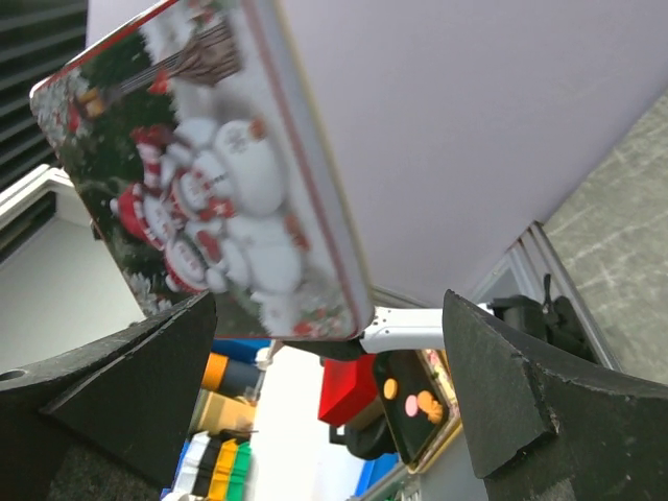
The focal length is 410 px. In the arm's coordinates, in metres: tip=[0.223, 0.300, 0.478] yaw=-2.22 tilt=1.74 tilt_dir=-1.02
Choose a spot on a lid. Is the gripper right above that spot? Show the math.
Lid: pixel (209, 187)
Where the gripper would land: right of the picture
Gap right in the picture ≈ -0.005 m
Gap up in the picture ≈ 0.061 m
Picture right, in the arm's axes = (cos(yaw), sin(yaw)) = (cos(-2.22), sin(-2.22)) = (-0.605, -0.797)
Picture up, in the arm's axes = (-sin(yaw), cos(yaw)) = (0.797, -0.605)
Move = gap right × picture right + gap up × picture up = -0.005 × (-0.605, -0.797) + 0.061 × (0.797, -0.605) = (0.052, -0.033) m
Target = tip + move = (0.223, 0.300) + (0.052, -0.033) = (0.275, 0.267) m
Length of the move = √(0.052² + (-0.033)²) = 0.062 m
Lined up (within 0.02 m)? 0.062 ≥ 0.02, so no
